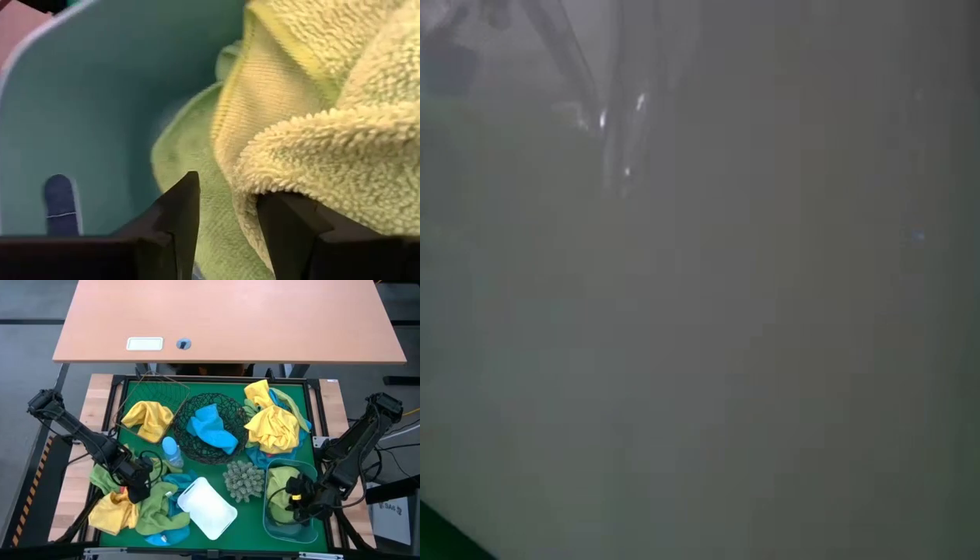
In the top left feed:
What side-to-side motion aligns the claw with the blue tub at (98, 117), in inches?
3.3 in to the left
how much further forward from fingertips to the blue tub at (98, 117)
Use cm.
6.7 cm
